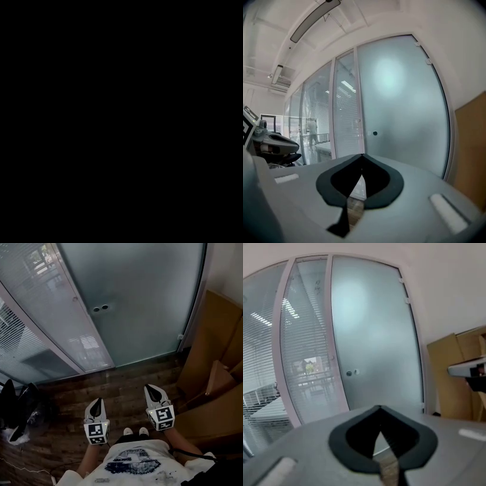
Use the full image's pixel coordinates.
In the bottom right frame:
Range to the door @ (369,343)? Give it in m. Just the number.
0.728
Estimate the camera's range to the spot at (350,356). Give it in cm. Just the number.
68.9
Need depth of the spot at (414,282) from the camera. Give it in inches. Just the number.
32.7
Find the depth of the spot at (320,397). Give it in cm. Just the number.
62.4
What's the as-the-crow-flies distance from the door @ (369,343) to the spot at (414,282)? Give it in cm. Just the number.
112.0
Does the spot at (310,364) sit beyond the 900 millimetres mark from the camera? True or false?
False
